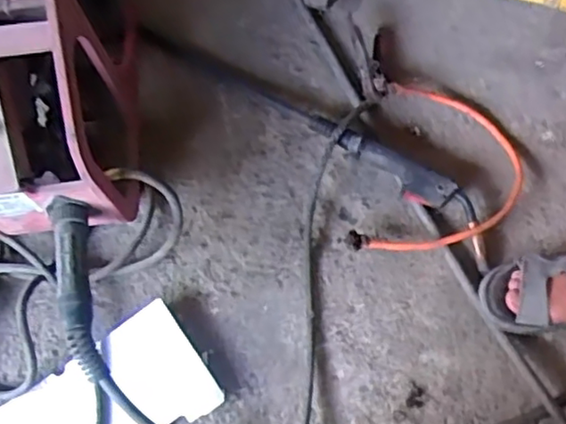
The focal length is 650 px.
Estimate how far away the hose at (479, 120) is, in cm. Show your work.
Opposite edges: (415, 85), (415, 252)
Physical size ≈ 24.7 cm
Size in the image = 252 - 85 = 167 px
Depth = focal length * physical size / size in the image = 650 * 24.7 / 167 = 96.1 cm
